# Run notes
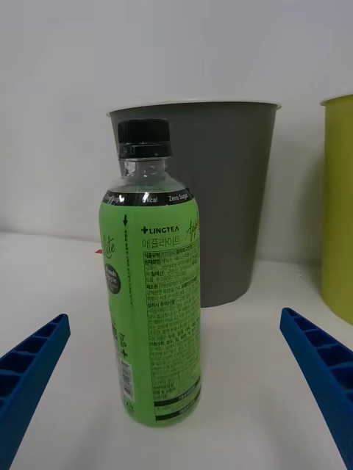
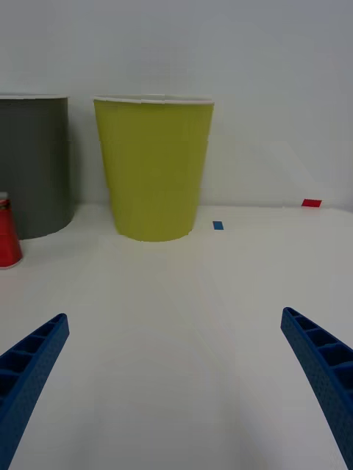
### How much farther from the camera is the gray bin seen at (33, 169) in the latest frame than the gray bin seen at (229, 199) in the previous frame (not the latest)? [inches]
5.9 in

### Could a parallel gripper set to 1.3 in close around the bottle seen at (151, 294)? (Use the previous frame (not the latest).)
no

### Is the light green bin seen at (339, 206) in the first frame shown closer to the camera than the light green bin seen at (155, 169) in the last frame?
yes

